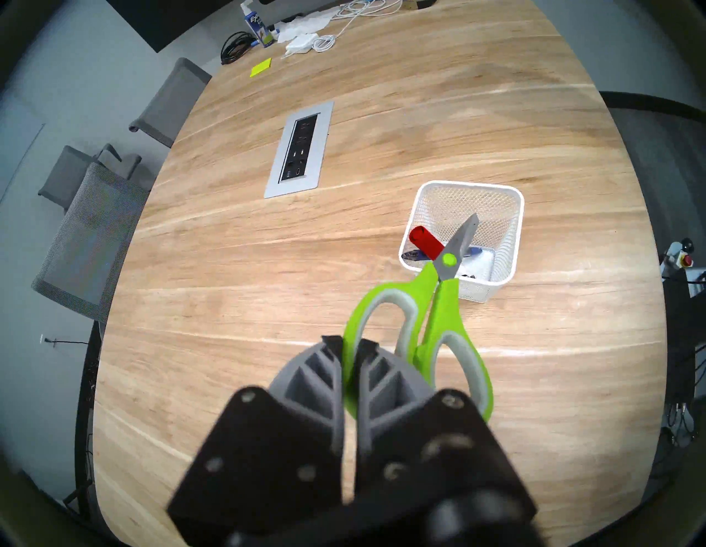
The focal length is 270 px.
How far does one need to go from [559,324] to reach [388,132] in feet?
1.303

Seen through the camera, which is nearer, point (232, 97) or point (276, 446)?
point (276, 446)

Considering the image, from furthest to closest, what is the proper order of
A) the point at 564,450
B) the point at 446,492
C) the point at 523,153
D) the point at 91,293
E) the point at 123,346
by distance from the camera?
the point at 91,293
the point at 123,346
the point at 523,153
the point at 564,450
the point at 446,492

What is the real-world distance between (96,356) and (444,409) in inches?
105.37

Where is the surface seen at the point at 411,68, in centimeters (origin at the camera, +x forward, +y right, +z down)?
(51.7, 12.6, -42.6)

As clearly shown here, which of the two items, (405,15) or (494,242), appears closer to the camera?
(494,242)

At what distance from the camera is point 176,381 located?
0.428m

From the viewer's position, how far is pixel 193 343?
1.456 ft

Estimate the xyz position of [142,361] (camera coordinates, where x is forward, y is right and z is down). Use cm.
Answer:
(48.1, -42.1, 18.2)

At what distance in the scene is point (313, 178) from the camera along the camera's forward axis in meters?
0.486

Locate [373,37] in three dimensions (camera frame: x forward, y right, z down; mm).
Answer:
(631, 60, -620)

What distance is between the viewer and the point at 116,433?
0.442m

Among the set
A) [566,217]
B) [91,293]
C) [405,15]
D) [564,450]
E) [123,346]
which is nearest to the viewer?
[564,450]

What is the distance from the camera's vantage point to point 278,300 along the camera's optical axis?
41.0 cm

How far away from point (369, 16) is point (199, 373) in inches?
41.18

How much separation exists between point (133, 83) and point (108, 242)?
1161 mm

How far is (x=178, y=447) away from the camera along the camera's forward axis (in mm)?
377

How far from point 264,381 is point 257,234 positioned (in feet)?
0.844

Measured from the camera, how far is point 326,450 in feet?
0.202

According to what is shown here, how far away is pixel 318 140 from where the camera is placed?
527 mm

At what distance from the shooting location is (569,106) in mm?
352

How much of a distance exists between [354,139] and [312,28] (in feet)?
2.240
